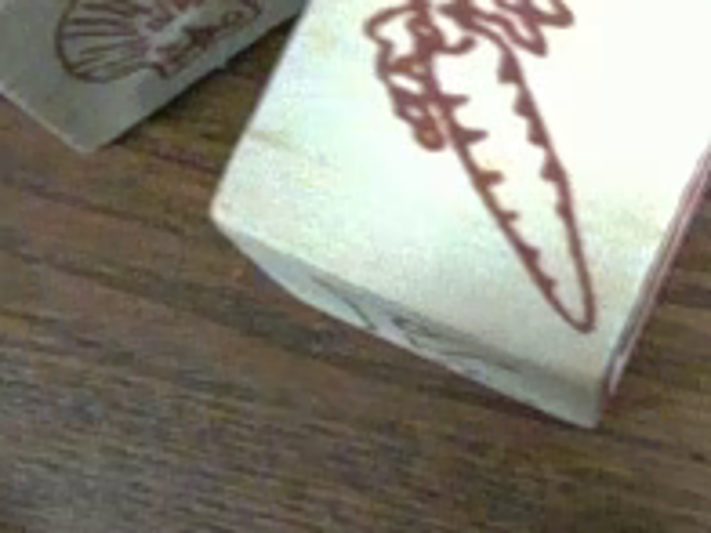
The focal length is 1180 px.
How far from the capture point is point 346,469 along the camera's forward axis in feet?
0.371

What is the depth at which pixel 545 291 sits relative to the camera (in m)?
0.083

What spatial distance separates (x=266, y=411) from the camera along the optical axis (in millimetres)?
116

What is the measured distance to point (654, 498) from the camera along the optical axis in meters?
0.107

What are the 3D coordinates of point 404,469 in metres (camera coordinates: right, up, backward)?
(0.005, -0.020, -0.112)

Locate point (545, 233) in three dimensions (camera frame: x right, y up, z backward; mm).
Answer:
(14, 2, -83)

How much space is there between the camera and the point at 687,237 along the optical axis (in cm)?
11.2

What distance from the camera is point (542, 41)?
0.282 feet

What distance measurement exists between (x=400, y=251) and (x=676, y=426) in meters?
0.039

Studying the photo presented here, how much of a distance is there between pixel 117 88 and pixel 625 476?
0.199 ft

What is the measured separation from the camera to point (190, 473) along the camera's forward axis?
4.56 inches

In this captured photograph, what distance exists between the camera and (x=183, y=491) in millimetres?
115

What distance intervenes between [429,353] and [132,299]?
0.033 metres

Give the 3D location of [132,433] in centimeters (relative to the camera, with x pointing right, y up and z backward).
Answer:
(-2.2, -1.7, -11.8)

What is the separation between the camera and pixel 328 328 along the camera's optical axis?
0.383 ft
